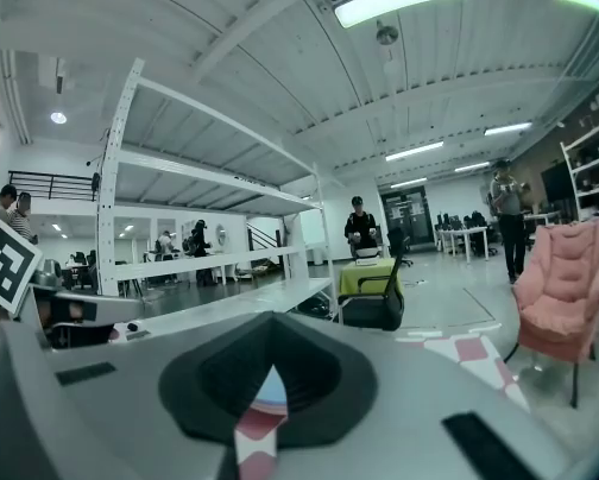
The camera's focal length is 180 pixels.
Query: From the camera, how far is the spot at pixel (361, 303)? Use a full sentence.
Result: The camera sees the spot at pixel (361, 303) at a depth of 1.46 m.
Query: how far away is the spot at pixel (347, 82) from the spot at pixel (347, 296)
Use a full sentence.
Result: The spot at pixel (347, 296) and the spot at pixel (347, 82) are 2.42 m apart.
Query: What's the range from the camera to the spot at pixel (294, 77)? Use a full sentence.
Result: The spot at pixel (294, 77) sits 1.60 m from the camera.
Query: How much farther from the camera is the spot at pixel (372, 199) than the spot at pixel (347, 82)? Use a full sentence.
Result: Seen from the camera, the spot at pixel (372, 199) lies further off than the spot at pixel (347, 82) by about 3.41 m.
Query: Which is further off, the spot at pixel (347, 296) or the spot at pixel (435, 174)? Use a full sentence.
Result: In this photo, of the spot at pixel (347, 296) and the spot at pixel (435, 174), the more distant one is the spot at pixel (435, 174).
Query: Tell me the distance from the camera to the spot at pixel (371, 70). Use a full sentence.
Result: From the lens, the spot at pixel (371, 70) is about 1.58 m away.
Query: Estimate, in the real 3D scene, the distance from the spot at pixel (371, 70) to the spot at pixel (372, 199). Use a full sentence.
Result: The straight-line distance between the spot at pixel (371, 70) and the spot at pixel (372, 199) is 3.90 m.
